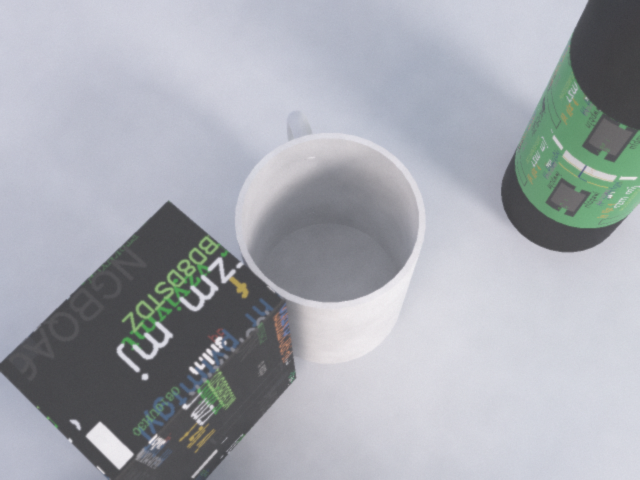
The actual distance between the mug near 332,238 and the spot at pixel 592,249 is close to 159mm.
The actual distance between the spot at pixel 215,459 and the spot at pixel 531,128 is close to 244mm.
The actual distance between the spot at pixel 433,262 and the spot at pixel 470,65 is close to 144mm.
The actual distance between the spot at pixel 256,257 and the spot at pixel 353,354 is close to 78mm.
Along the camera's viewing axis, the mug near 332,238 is 491mm out.
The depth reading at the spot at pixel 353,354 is 456mm.
